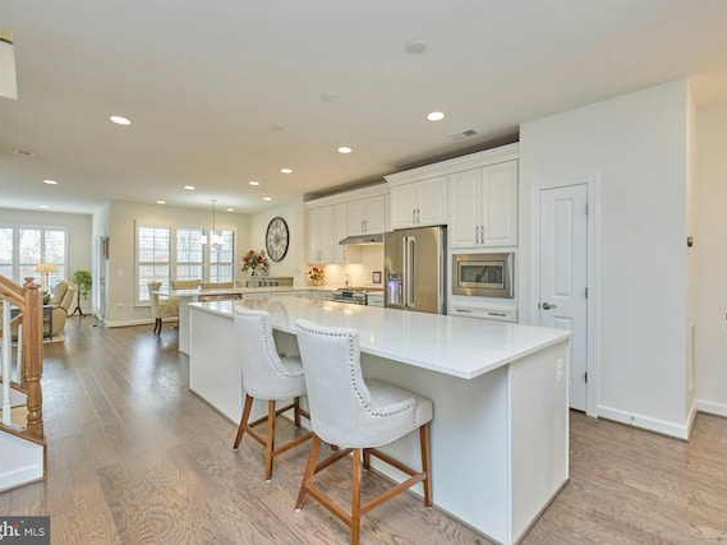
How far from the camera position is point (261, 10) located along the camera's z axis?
6.27 feet

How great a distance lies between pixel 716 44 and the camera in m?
2.16

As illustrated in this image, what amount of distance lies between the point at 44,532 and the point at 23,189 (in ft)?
23.1

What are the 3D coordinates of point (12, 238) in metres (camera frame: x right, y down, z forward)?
(-8.16, -0.80, 8.63)

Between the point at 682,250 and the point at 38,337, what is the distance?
437 centimetres

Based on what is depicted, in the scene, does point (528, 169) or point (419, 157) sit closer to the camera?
point (528, 169)

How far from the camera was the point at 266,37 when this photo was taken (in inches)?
84.1

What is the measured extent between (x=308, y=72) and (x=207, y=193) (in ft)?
16.2

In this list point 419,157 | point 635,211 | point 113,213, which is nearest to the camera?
point 635,211

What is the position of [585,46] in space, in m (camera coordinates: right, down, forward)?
(1.36, -1.39, 2.20)

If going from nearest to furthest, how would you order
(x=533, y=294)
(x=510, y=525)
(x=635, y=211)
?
(x=510, y=525) < (x=635, y=211) < (x=533, y=294)

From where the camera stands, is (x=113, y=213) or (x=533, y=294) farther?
(x=113, y=213)

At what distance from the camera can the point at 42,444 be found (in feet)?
7.21

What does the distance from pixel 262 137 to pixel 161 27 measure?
1761 millimetres

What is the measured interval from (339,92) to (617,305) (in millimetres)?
2786

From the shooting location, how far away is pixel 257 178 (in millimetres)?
5573

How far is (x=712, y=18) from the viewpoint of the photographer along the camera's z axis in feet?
6.35

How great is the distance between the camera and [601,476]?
213 cm

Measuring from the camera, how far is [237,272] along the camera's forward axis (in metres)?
9.48

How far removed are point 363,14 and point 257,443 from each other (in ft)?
9.11

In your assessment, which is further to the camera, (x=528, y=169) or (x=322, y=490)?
(x=528, y=169)

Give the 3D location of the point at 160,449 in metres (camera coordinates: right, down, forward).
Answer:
(-1.39, 1.21, 2.52)

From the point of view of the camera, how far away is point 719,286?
9.84 feet
